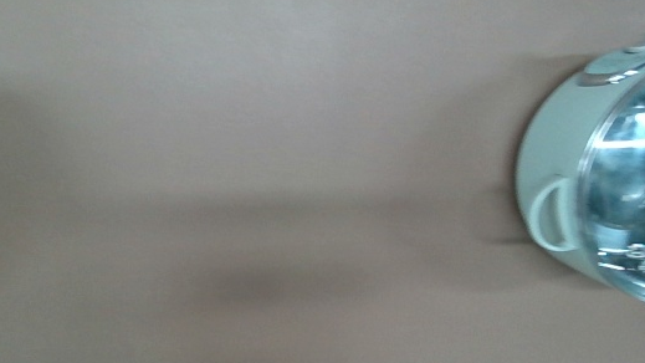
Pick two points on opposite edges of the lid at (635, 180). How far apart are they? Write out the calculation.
Physical size ≈ 19.6 cm
Opposite edges: (635, 86), (635, 296)
Size in pixels = 296 − 86 = 210 px
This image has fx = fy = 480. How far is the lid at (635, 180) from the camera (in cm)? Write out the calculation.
Depth = focal length × physical size / size in pixels = 480 × 19.6 / 210 = 44.8 cm
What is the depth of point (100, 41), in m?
0.508
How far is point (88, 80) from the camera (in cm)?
51.7
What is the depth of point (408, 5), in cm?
51.0
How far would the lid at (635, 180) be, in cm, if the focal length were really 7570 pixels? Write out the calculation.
Depth = focal length × physical size / size in pixels = 7570 × 19.6 / 210 = 706.5 cm
